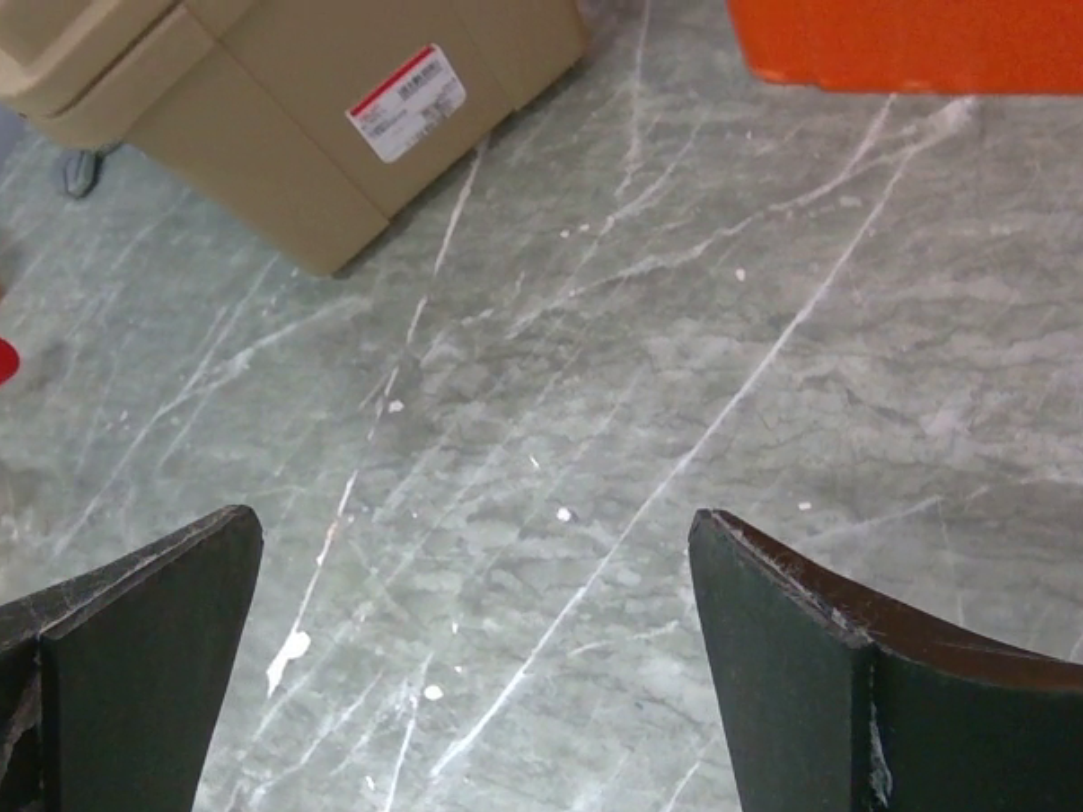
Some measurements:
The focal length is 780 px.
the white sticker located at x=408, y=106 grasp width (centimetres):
3
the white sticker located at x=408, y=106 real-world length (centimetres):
5
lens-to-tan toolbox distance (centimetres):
35
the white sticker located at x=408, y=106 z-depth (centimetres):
38
